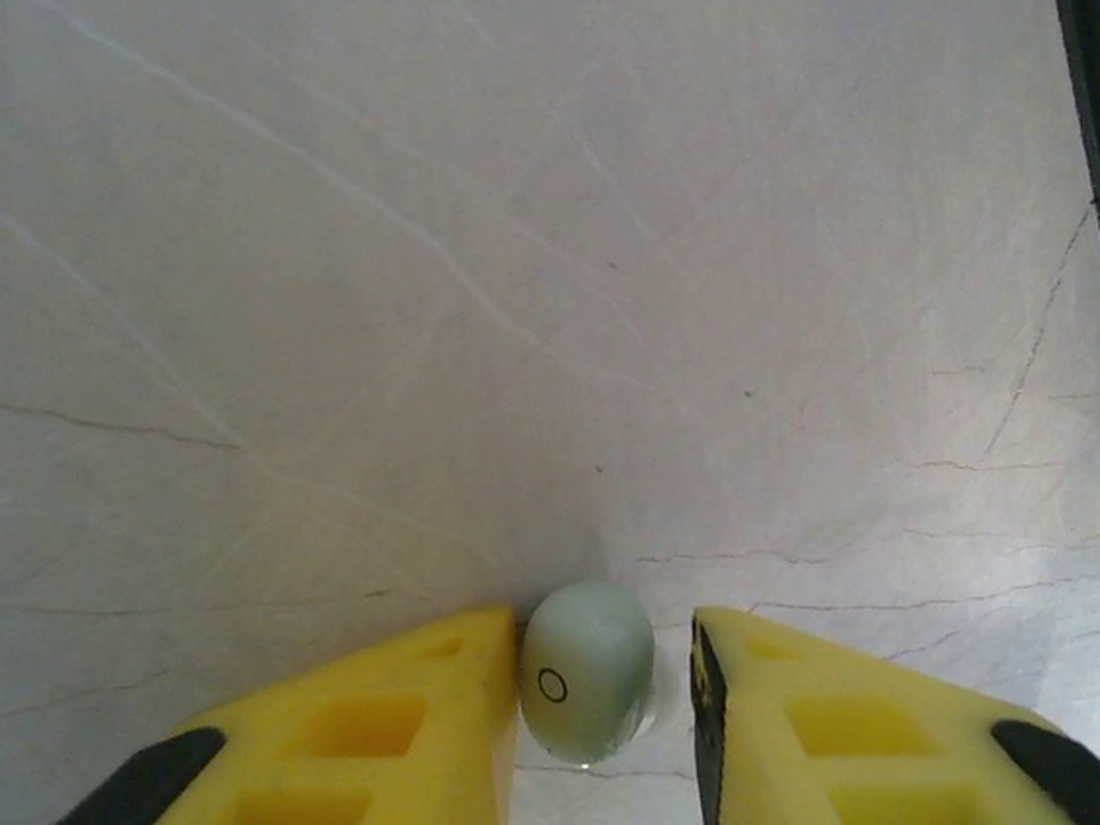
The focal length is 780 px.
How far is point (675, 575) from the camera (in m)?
0.105
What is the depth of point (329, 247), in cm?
7.0
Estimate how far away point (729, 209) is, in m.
0.091
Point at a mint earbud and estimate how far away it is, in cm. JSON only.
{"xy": [587, 674], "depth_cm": 8.6}
